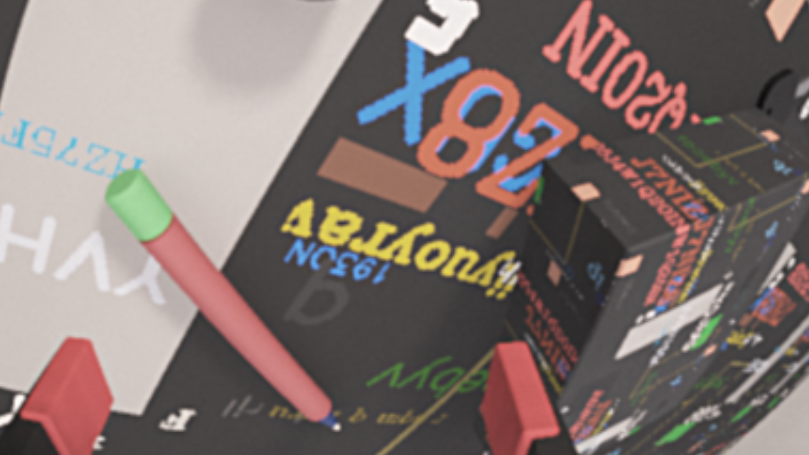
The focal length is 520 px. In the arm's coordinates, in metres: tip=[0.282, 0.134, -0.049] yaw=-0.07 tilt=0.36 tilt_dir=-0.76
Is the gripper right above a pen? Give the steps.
Pen: at (210, 289)
Where the gripper would land: (262, 275)
Gap right in the picture ≈ -0.013 m
Gap up in the picture ≈ 0.008 m (as if seen from straight overhead; perspective puts the point's pixel below the landing spot)
Picture right, in the arm's axes = (cos(yaw), sin(yaw)) = (cos(-0.07), sin(-0.07)) = (0.998, -0.070)
Picture up, in the arm's axes = (-sin(yaw), cos(yaw)) = (0.070, 0.998)
Move = gap right × picture right + gap up × picture up = -0.013 × (0.998, -0.070) + 0.008 × (0.070, 0.998) = (-0.012, 0.009) m
Target = tip + move = (0.282, 0.134) + (-0.012, 0.009) = (0.270, 0.143) m
Distance to move = √((-0.012)² + 0.009²) = 0.015 m
Lined up (within 0.02 m)? 0.015 < 0.02, so yes
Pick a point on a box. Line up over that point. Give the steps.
Box: at (652, 263)
Where the gripper would land: (262, 275)
Gap right in the picture ≈ 0.089 m
Gap up in the picture ≈ 0.013 m
Picture right, in the arm's axes = (cos(yaw), sin(yaw)) = (cos(-0.07), sin(-0.07)) = (0.998, -0.070)
Picture up, in the arm's axes = (-sin(yaw), cos(yaw)) = (0.070, 0.998)
Move = gap right × picture right + gap up × picture up = 0.089 × (0.998, -0.070) + 0.013 × (0.070, 0.998) = (0.090, 0.007) m
Target = tip + move = (0.282, 0.134) + (0.090, 0.007) = (0.372, 0.141) m
Distance to move = √(0.090² + 0.007²) = 0.090 m
Lined up to begin with (within 0.02 m)? 0.090 ≥ 0.02, so no
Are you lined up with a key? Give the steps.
Key: at (784, 92)
Where the gripper would land: (262, 275)
Gap right in the picture ≈ 0.197 m
Gap up in the picture ≈ 0.033 m
Picture right, in the arm's axes = (cos(yaw), sin(yaw)) = (cos(-0.07), sin(-0.07)) = (0.998, -0.070)
Picture up, in the arm's axes = (-sin(yaw), cos(yaw)) = (0.070, 0.998)
Move = gap right × picture right + gap up × picture up = 0.197 × (0.998, -0.070) + 0.033 × (0.070, 0.998) = (0.199, 0.019) m
Target = tip + move = (0.282, 0.134) + (0.199, 0.019) = (0.481, 0.153) m
Distance to move = √(0.199² + 0.019²) = 0.200 m
Lined up (within 0.02 m)? 0.200 ≥ 0.02, so no
